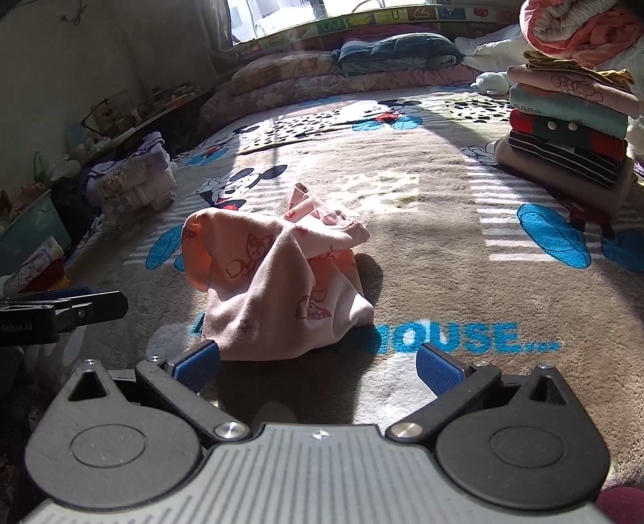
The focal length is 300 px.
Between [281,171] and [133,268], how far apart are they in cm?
34.3

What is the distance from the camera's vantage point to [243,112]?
1.318 m

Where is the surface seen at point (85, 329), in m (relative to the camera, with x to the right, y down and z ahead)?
(-0.383, 0.095, 0.374)

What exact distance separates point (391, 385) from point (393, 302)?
0.084 m

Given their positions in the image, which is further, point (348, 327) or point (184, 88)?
point (184, 88)

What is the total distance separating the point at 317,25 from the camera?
1259 millimetres

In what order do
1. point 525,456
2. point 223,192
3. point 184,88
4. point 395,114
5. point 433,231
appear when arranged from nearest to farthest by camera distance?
point 525,456 < point 433,231 < point 223,192 < point 395,114 < point 184,88

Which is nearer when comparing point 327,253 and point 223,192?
point 327,253

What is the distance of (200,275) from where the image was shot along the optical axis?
0.992 feet

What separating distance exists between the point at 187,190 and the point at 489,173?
0.665 m

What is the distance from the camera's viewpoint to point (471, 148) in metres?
0.477

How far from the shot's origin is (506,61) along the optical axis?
31.09 inches

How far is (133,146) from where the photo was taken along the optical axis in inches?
49.19

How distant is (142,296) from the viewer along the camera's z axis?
1.275 ft

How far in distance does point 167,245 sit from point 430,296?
434mm

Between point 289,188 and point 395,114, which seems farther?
point 395,114

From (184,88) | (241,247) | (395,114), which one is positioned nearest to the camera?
(241,247)

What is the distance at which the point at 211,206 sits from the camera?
0.555 meters

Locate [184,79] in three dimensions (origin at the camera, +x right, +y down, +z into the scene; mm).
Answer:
(-940, -1349, 1633)

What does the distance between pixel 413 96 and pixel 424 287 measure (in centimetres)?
91.8

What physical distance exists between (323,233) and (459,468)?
9.50 inches

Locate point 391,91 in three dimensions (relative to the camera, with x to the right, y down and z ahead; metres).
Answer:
(0.288, -0.719, 1.018)

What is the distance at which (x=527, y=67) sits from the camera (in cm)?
26.2
